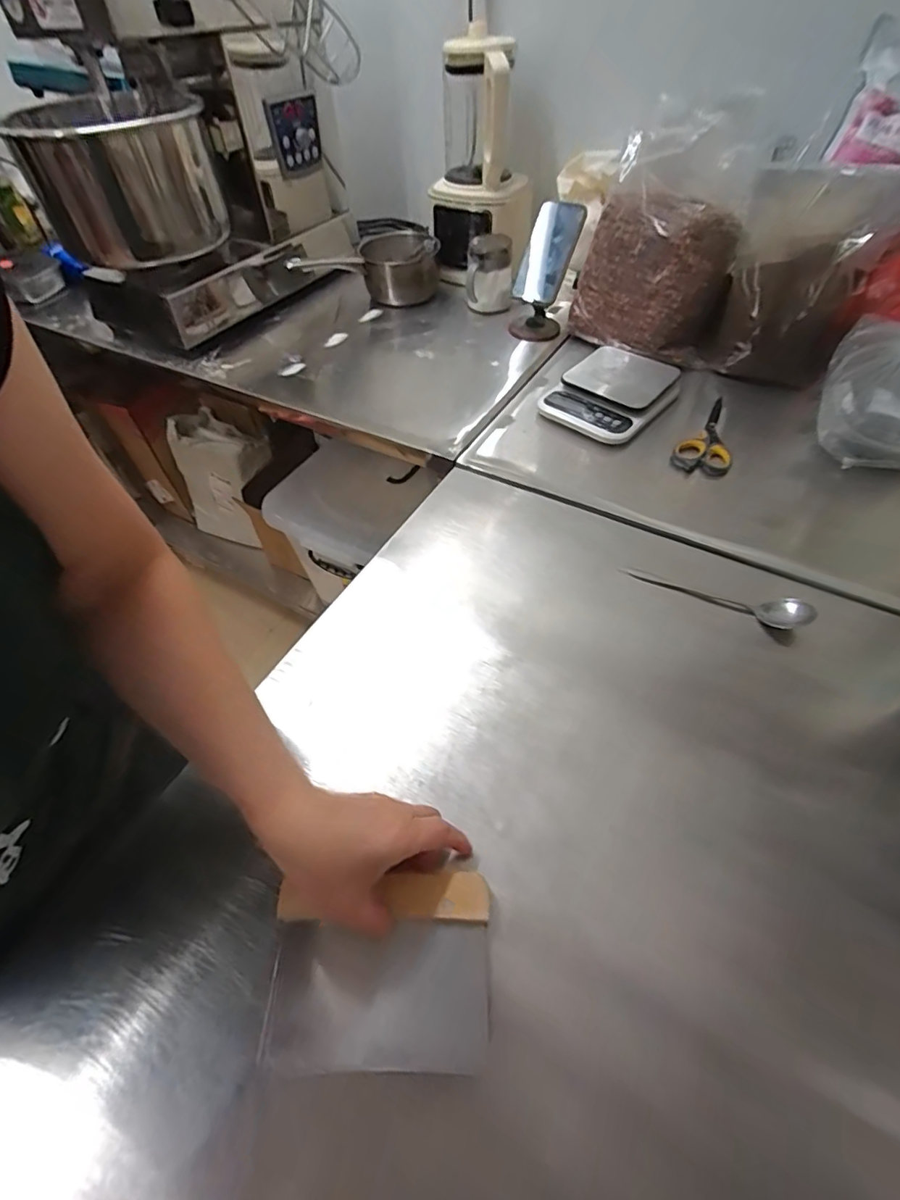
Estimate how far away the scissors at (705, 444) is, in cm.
69.4
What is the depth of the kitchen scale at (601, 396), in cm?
75.2
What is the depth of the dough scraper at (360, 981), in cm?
34.4
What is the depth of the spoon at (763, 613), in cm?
52.1
